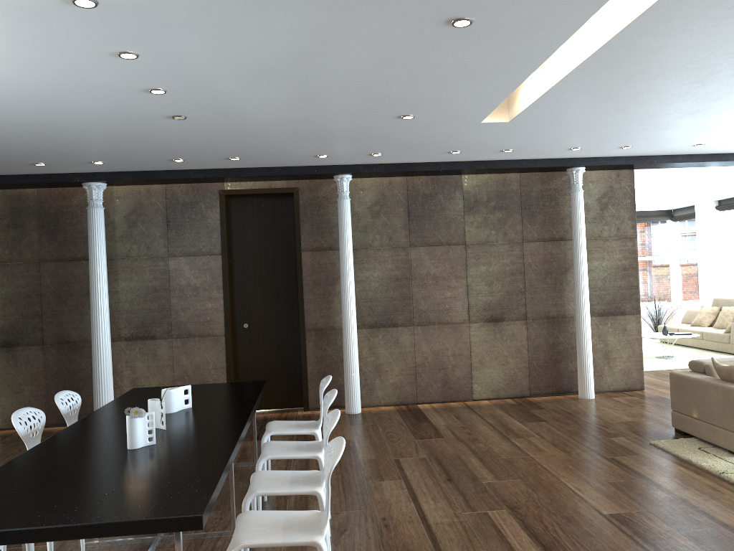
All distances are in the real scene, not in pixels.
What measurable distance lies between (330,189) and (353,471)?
380cm

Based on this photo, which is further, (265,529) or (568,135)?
(568,135)

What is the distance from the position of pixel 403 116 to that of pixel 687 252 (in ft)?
40.7

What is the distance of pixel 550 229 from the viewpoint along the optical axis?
8.24m

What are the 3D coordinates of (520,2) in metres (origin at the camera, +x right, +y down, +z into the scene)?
(0.79, -1.40, 3.26)

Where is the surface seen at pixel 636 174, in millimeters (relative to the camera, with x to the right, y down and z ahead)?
(4021, -1505, 9497)

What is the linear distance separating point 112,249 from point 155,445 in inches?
188

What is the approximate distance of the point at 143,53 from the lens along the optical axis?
372 cm

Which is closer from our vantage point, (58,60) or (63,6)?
(63,6)

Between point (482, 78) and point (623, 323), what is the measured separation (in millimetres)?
5012

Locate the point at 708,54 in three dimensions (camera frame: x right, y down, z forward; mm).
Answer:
(2251, -1457, 4188)

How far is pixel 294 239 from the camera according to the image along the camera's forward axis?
8199mm

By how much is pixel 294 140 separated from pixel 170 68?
2.24 m

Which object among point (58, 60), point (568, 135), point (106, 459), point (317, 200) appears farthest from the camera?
point (317, 200)

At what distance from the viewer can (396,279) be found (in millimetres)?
8061

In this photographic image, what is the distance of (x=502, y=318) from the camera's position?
8.17 meters

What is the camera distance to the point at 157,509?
256 cm

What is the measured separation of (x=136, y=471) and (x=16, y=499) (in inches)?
20.7

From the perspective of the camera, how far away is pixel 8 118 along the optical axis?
4.94m

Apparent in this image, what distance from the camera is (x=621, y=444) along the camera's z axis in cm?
583

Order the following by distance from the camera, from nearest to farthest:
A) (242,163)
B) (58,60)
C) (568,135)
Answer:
(58,60)
(568,135)
(242,163)

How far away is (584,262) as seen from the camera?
7959 millimetres

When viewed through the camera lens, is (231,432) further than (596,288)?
No
